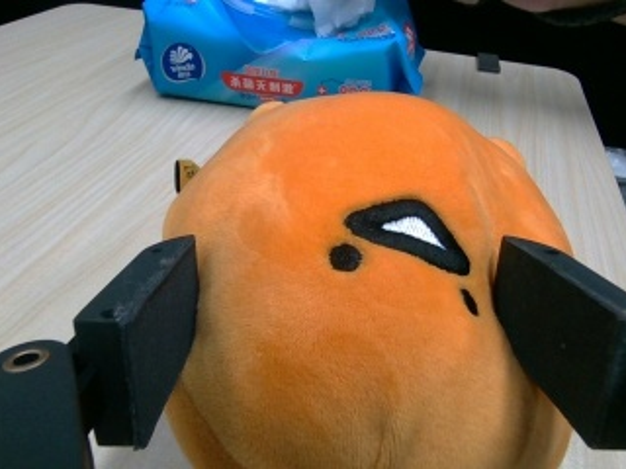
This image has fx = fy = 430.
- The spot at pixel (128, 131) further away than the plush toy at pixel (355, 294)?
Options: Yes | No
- Yes
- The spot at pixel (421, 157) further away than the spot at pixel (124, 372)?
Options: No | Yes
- Yes
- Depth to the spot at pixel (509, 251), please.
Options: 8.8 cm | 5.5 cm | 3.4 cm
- 8.8 cm
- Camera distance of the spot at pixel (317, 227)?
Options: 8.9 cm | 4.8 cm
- 8.9 cm
